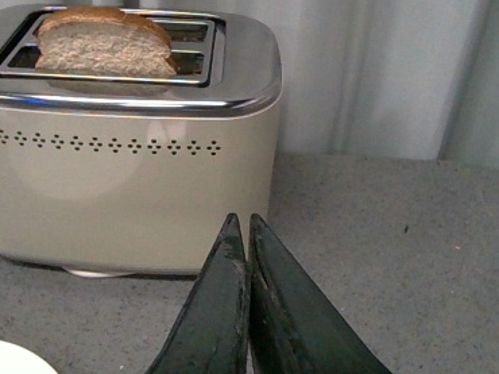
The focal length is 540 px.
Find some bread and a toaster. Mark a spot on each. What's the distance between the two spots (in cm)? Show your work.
Bread: pixel (105, 41), depth ~ 36.1 cm
Toaster: pixel (99, 176), depth ~ 38.2 cm
Offset in the image plane ~ 9.3 cm
Depth offset = 38.2 - 36.1 = 2.1 cm
Distance = sqrt(offset in the image plane**2 + depth offset**2) = sqrt(9.3**2 + 2.1**2) = 9.5 cm
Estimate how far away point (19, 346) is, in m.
0.401
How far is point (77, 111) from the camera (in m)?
0.354
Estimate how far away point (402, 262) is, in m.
0.464
